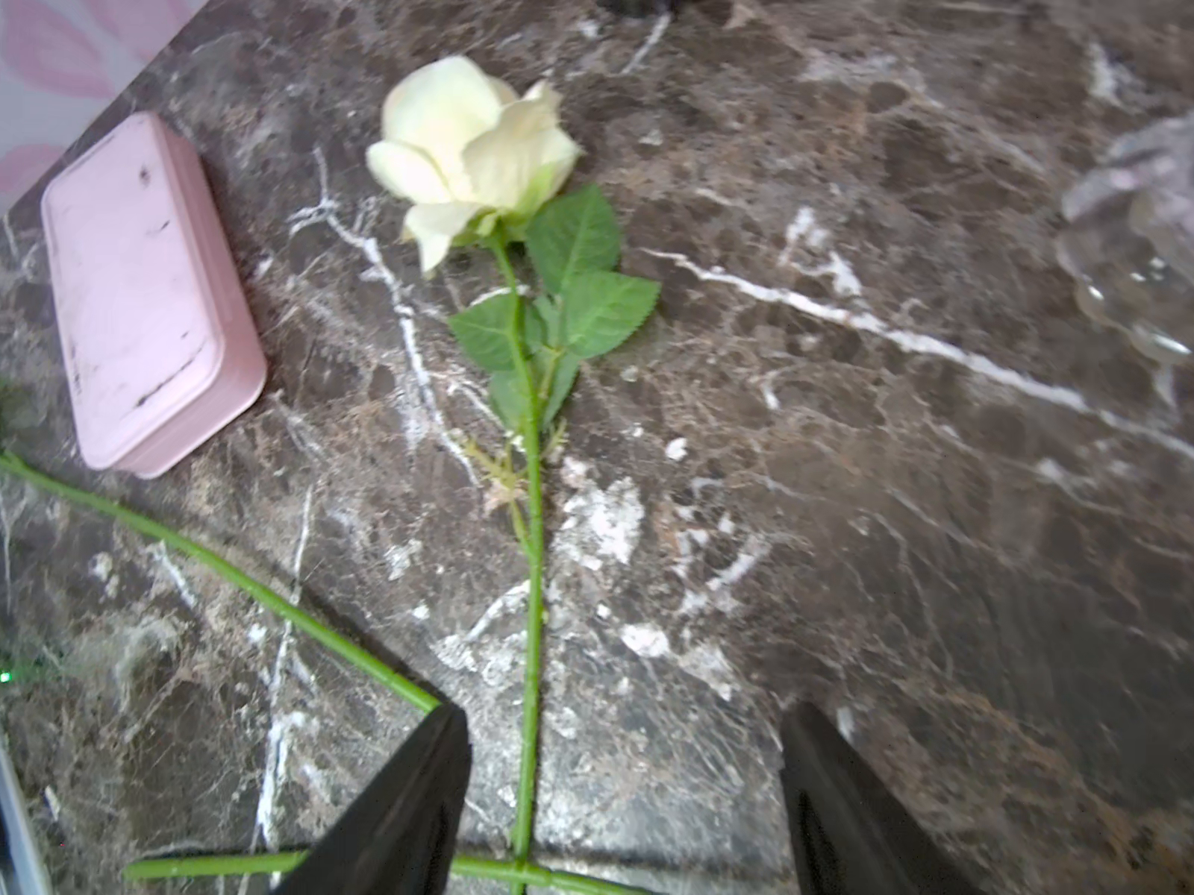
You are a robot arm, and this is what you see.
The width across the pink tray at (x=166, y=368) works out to 0.097 meters.
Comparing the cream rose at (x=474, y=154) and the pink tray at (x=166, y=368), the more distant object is the pink tray.
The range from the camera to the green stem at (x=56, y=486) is 0.270 meters.
